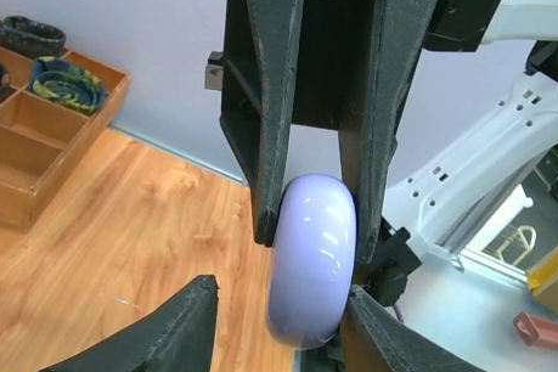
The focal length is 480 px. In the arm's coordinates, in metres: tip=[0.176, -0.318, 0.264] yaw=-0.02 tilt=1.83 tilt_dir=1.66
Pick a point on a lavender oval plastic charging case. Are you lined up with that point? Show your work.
Lavender oval plastic charging case: at (314, 249)
Going straight down, the gripper lands at: (274, 289)
Gap right in the picture ~ -0.004 m
Gap up in the picture ~ -0.024 m (as if seen from straight overhead; perspective puts the point's pixel above the landing spot)
Picture right, in the arm's axes = (cos(yaw), sin(yaw)) = (cos(-0.02), sin(-0.02)) = (1.000, -0.020)
Picture up, in the arm's axes = (-sin(yaw), cos(yaw)) = (0.020, 1.000)
Move = gap right * picture right + gap up * picture up = -0.004 * (1.000, -0.020) + (-0.024) * (0.020, 1.000) = (-0.004, -0.024) m
New position = tip + move = (0.176, -0.318) + (-0.004, -0.024) = (0.172, -0.342) m
Length of the move = sqrt((-0.004)**2 + (-0.024)**2) = 0.024 m
Lined up (within 0.02 m)? 0.024 >= 0.02, so no
